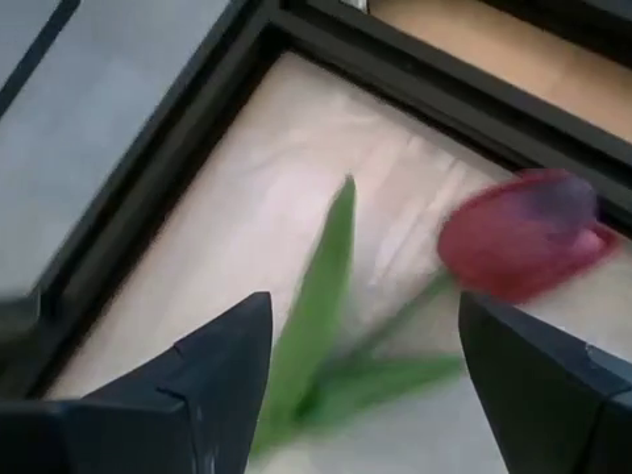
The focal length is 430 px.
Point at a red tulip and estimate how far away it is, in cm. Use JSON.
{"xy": [524, 236], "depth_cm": 13.4}
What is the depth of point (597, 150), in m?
0.157
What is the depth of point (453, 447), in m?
0.155
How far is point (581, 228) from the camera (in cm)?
13.2
